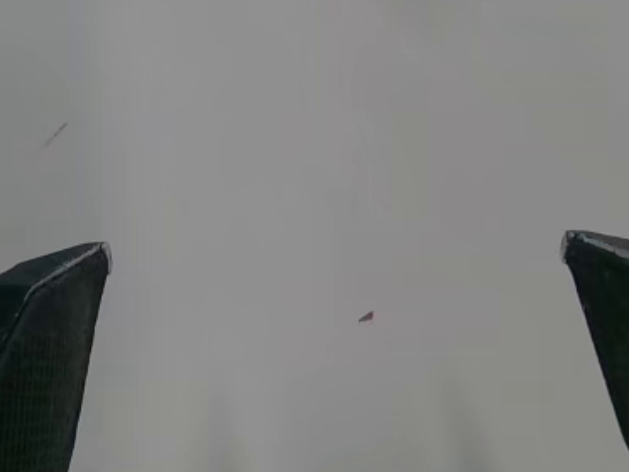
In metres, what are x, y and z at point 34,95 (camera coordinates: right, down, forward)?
(-0.124, -0.062, 0.282)

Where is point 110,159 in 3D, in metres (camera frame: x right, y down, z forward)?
(-0.086, -0.032, 0.273)

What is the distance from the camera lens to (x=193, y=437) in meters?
0.227

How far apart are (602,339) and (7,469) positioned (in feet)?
0.255

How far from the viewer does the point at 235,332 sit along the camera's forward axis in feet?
0.809

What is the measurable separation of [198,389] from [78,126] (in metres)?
0.126

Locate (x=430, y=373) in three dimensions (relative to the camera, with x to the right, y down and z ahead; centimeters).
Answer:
(4.2, 5.0, 24.8)

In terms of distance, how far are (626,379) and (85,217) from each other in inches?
8.56

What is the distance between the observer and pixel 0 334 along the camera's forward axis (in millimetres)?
68

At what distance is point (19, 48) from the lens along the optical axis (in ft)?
0.959

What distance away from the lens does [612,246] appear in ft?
0.308

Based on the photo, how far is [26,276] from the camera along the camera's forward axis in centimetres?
8.1

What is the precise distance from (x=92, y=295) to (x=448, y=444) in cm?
17.4

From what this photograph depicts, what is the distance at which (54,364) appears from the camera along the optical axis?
0.079 meters

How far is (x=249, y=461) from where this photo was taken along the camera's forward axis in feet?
0.746

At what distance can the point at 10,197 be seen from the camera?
0.852ft
